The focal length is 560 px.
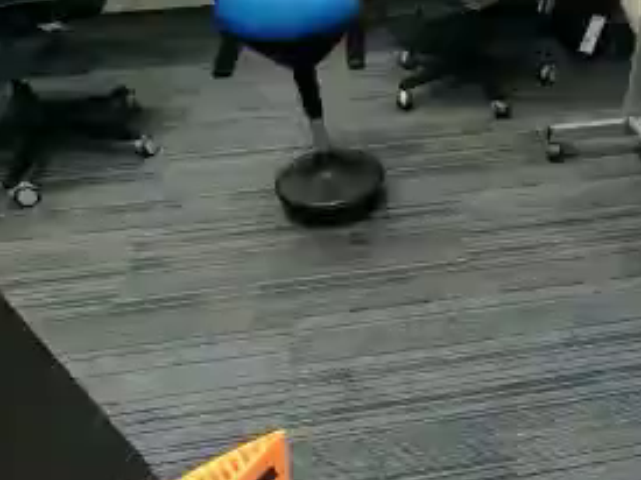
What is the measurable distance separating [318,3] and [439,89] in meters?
1.051

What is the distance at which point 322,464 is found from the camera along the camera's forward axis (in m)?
1.077

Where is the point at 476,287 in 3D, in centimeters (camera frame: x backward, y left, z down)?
(-137.1, -39.2, 11.5)

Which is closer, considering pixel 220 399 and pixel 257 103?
pixel 220 399

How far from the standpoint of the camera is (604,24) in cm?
222.2

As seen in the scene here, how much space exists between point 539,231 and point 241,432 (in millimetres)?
930

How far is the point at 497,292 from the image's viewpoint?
1342mm

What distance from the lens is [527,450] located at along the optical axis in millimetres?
984

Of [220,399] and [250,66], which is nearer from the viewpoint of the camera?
[220,399]

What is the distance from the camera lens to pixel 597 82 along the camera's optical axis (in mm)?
2140

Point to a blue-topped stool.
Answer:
[292, 12]

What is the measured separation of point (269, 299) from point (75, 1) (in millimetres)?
1027

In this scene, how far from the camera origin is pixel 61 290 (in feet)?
5.496

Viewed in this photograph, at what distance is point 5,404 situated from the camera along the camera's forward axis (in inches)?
31.05

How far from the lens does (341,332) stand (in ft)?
4.425

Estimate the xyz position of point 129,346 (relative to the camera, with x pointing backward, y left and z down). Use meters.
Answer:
(-1.457, 0.430, 0.256)

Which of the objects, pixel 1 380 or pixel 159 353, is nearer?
pixel 1 380

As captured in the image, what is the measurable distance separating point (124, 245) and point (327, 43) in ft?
2.700
